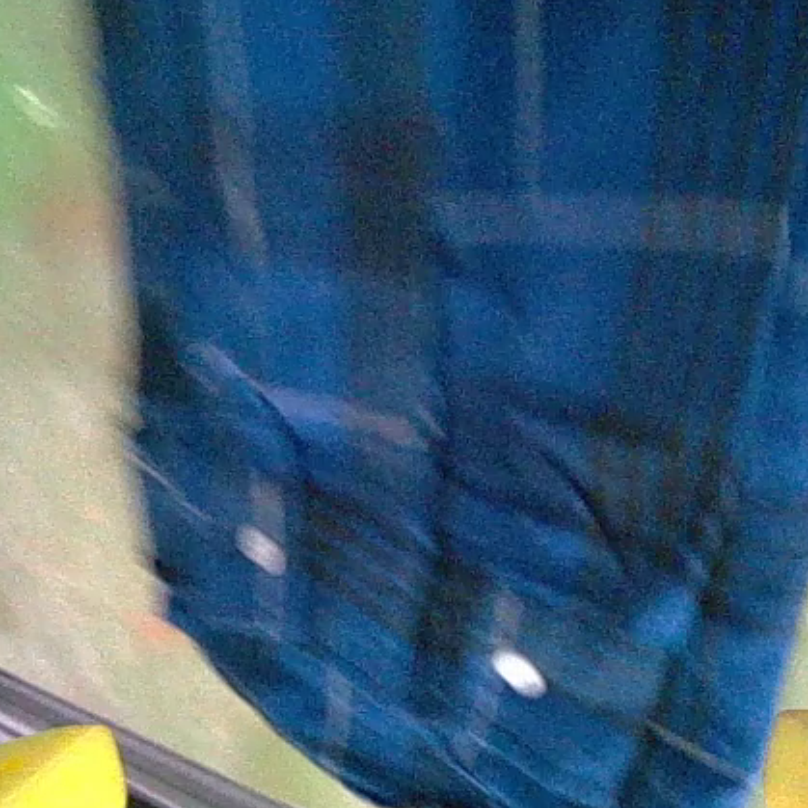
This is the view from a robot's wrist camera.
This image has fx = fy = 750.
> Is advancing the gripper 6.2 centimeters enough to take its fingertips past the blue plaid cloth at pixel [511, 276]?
No.
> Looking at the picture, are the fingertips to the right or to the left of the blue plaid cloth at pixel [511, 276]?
Left.
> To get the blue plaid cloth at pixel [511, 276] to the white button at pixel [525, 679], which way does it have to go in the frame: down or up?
Down.
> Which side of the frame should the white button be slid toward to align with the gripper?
Left.
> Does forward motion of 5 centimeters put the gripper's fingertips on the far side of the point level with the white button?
No.
